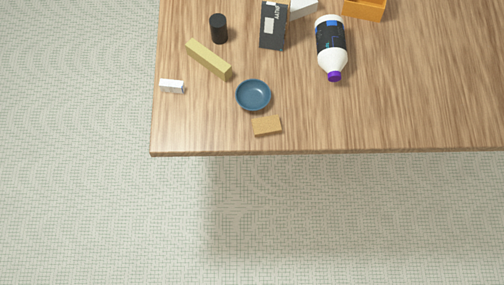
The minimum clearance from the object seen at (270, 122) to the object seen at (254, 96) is 1.7 cm.
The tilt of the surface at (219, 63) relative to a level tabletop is 1°.
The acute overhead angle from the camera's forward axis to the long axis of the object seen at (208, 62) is 49°.
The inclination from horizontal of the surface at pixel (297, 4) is 0°.
